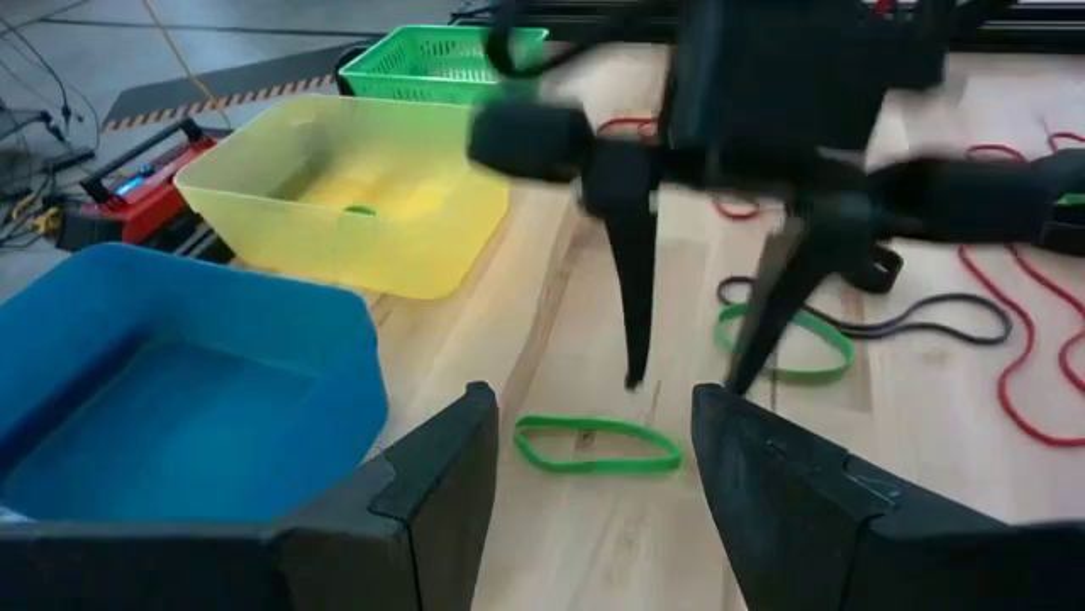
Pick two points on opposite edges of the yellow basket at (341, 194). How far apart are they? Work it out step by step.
Real size ≈ 20.5 cm
Edge pixels: (177, 181), (506, 207)
Size in pixels = √((506 − 177)² + (207 − 181)²) = 330 px
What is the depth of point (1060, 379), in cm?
25.8
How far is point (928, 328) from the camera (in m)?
0.285
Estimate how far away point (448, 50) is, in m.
0.522
